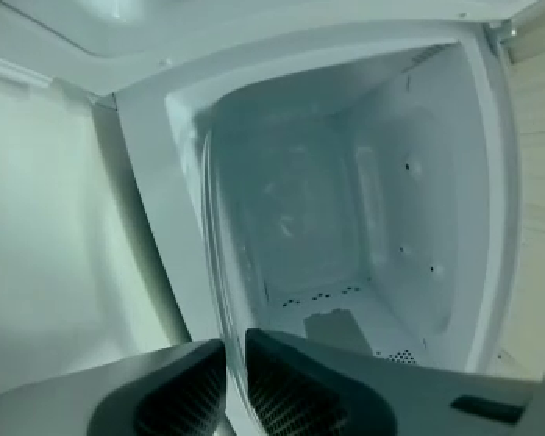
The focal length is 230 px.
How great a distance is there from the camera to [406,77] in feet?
0.584

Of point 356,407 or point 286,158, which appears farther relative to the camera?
point 286,158

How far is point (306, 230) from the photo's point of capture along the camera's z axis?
38.4cm

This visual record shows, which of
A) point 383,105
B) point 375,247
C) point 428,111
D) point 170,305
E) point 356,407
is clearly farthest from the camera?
point 375,247

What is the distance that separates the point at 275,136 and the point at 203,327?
0.976 ft

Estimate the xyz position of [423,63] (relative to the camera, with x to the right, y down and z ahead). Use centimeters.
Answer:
(11.8, -11.5, 14.9)

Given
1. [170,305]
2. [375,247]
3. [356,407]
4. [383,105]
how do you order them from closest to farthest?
[356,407] → [170,305] → [383,105] → [375,247]

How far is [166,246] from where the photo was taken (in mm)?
119

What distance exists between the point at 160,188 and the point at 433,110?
0.209 metres

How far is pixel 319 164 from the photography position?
367mm

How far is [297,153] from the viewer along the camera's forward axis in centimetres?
36.3

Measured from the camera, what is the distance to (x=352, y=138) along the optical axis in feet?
1.131

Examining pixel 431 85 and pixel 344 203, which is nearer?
pixel 431 85

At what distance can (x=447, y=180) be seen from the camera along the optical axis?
0.182m

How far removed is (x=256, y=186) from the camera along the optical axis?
0.366 meters

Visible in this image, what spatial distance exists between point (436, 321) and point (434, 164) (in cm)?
16.1

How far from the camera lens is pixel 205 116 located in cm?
15.3

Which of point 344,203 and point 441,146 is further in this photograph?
point 344,203

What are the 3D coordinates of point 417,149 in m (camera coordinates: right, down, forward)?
(0.141, -0.066, 0.211)

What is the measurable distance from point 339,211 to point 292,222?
0.254 ft

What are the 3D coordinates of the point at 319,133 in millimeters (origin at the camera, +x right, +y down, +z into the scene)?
(74, -130, 356)

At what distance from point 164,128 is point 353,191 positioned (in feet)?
1.057

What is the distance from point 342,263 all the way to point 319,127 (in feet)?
0.725
